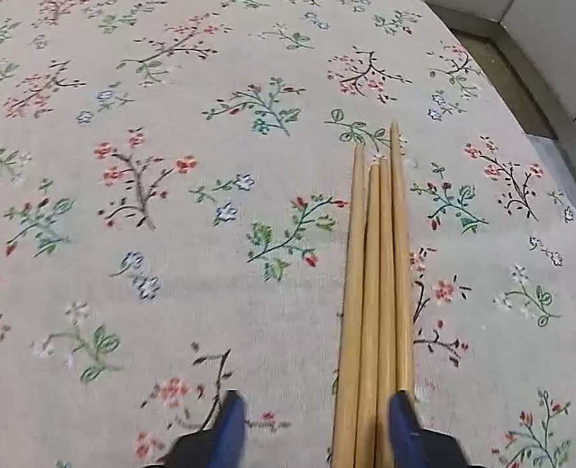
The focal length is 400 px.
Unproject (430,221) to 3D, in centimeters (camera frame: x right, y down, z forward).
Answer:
(6.9, -0.7, 18.8)

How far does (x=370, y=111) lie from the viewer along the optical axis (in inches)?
8.72

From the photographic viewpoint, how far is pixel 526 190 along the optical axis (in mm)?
209

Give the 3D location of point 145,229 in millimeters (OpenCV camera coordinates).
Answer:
(-61, -3, 166)

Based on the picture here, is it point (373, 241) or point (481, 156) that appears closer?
point (373, 241)

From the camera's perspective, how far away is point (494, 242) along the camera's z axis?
187 mm

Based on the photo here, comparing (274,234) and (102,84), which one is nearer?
(274,234)

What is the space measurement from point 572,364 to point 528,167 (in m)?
0.12

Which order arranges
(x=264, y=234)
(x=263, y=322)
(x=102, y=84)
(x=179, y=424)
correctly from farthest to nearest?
1. (x=102, y=84)
2. (x=264, y=234)
3. (x=263, y=322)
4. (x=179, y=424)

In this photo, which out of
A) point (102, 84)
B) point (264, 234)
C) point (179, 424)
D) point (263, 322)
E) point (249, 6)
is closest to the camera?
point (179, 424)

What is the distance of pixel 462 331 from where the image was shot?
158mm

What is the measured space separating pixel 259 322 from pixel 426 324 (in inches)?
2.74

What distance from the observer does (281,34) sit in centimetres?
25.0

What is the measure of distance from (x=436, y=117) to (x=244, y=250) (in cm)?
14.8

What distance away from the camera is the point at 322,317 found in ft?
0.51

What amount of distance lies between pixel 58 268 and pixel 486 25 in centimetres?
113.0

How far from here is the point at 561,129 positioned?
732mm

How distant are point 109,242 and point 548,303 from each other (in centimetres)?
21.0

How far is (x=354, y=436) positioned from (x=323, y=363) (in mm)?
30

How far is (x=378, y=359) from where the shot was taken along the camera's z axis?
14.6cm

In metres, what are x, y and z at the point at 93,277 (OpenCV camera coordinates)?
(-0.081, 0.015, 0.152)

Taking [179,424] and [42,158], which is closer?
[179,424]

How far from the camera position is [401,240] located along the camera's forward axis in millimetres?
175
